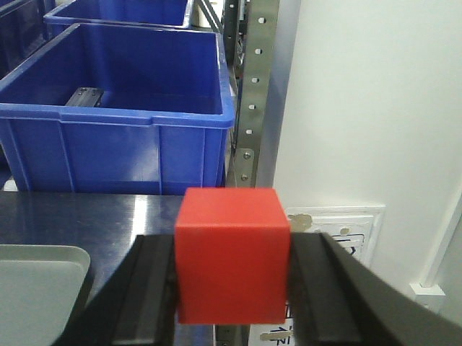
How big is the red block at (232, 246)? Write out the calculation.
Actual size ≈ 4.2 cm
Edges: (232, 188), (232, 324)
Size in pixels = 324 - 188 = 136 px
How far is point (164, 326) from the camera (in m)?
0.08
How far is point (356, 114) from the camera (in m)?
0.77
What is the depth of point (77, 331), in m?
0.07
